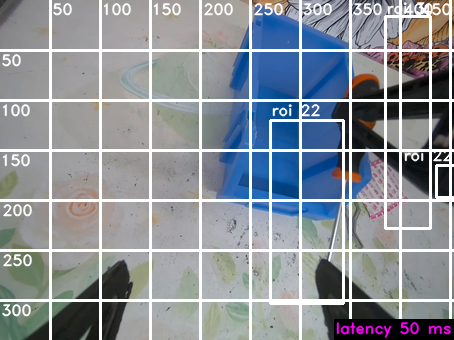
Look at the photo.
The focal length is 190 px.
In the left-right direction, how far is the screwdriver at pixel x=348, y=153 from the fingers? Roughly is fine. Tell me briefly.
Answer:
Just about 108 mm right.
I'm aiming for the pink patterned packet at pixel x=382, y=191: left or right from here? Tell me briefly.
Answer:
Going by the photo, right.
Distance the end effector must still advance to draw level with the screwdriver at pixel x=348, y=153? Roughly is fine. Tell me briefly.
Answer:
87 mm ahead.
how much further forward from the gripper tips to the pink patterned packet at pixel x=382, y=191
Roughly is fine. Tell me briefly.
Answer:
Approx. 243 mm.
